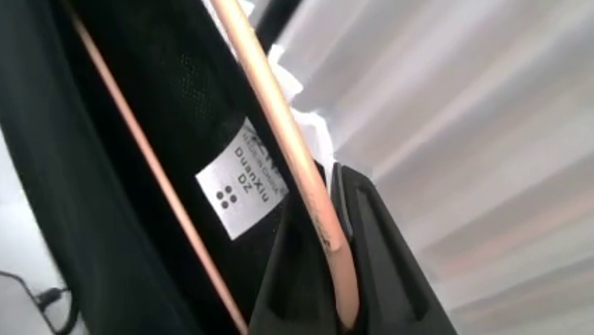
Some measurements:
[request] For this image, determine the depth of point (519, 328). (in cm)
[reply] 119.5 cm
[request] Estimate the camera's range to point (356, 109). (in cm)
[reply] 147.8 cm
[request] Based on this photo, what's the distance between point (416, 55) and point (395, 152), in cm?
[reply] 29.7 cm
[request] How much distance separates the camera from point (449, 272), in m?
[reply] 1.354 m
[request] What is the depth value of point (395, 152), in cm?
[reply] 139.4 cm
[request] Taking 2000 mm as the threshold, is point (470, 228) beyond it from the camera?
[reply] no
